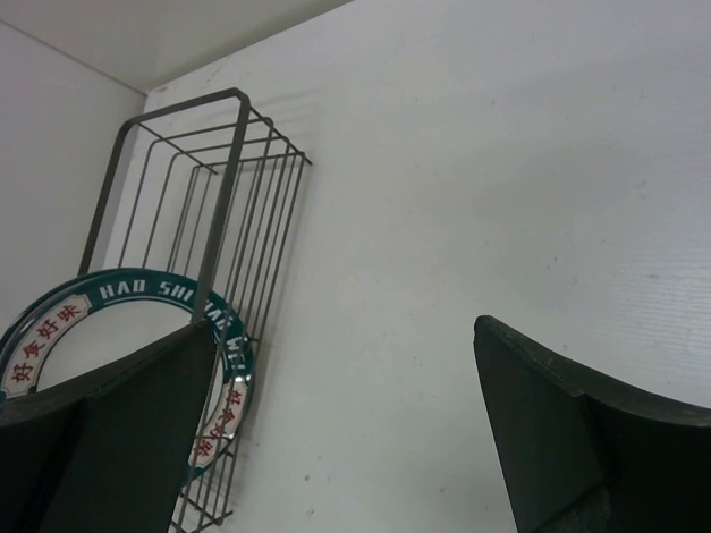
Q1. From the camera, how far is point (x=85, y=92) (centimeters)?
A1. Roughly 75.8 centimeters.

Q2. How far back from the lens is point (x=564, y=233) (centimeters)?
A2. Its depth is about 29.5 centimeters.

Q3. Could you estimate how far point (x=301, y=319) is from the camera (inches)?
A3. 16.9 inches or so.

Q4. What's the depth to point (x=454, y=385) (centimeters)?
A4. It's about 31.5 centimeters away.

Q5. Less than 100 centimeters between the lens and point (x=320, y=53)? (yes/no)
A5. yes

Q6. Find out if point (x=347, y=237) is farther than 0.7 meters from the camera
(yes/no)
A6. no

